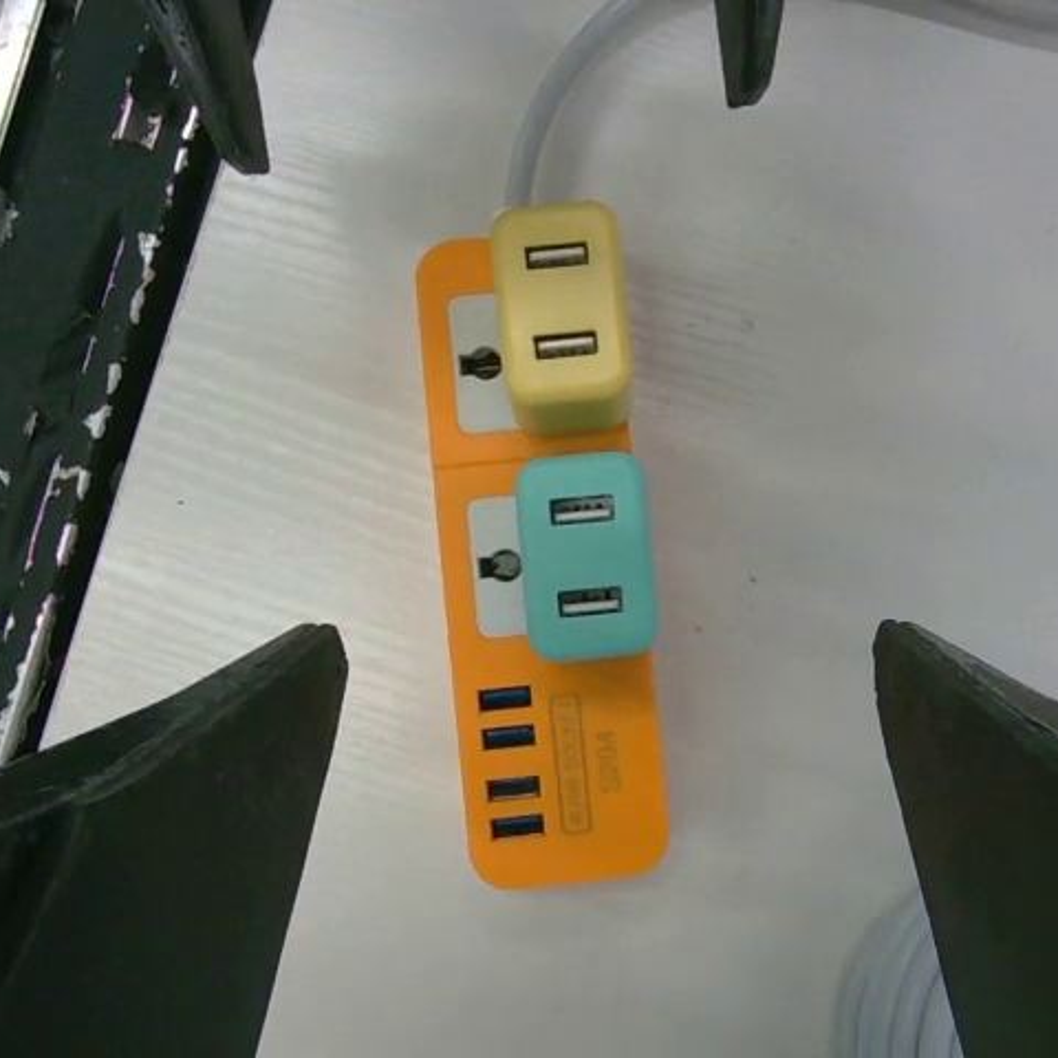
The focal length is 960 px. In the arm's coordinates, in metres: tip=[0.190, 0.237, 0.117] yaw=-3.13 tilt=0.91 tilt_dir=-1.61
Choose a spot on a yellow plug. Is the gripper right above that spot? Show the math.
Yellow plug: pixel (556, 243)
Where the gripper would land: (591, 623)
Gap right in the picture ≈ -0.007 m
Gap up in the picture ≈ 0.074 m
Picture right, in the arm's axes = (cos(yaw), sin(yaw)) = (cos(-3.13), sin(-3.13)) = (-1.000, -0.012)
Picture up, in the arm's axes = (-sin(yaw), cos(yaw)) = (0.012, -1.000)
Move = gap right × picture right + gap up × picture up = -0.007 × (-1.000, -0.012) + 0.074 × (0.012, -1.000) = (0.008, -0.074) m
Goal = tip + move = (0.190, 0.237) + (0.008, -0.074) = (0.198, 0.163) m
Length of the move = √(0.008² + (-0.074)²) = 0.074 m
Lined up (within 0.02 m)? 0.074 ≥ 0.02, so no
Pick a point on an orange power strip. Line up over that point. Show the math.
Orange power strip: pixel (567, 827)
Where the gripper would land: (591, 623)
Gap right in the picture ≈ -0.003 m
Gap up in the picture ≈ -0.052 m
Picture right, in the arm's axes = (cos(yaw), sin(yaw)) = (cos(-3.13), sin(-3.13)) = (-1.000, -0.012)
Picture up, in the arm's axes = (-sin(yaw), cos(yaw)) = (0.012, -1.000)
Move = gap right × picture right + gap up × picture up = -0.003 × (-1.000, -0.012) + (-0.052) × (0.012, -1.000) = (0.002, 0.052) m
Goal = tip + move = (0.190, 0.237) + (0.002, 0.052) = (0.192, 0.289) m
Length of the move = √(0.002² + 0.052²) = 0.052 m
Lined up before moving (within 0.02 m)? 0.052 ≥ 0.02, so no
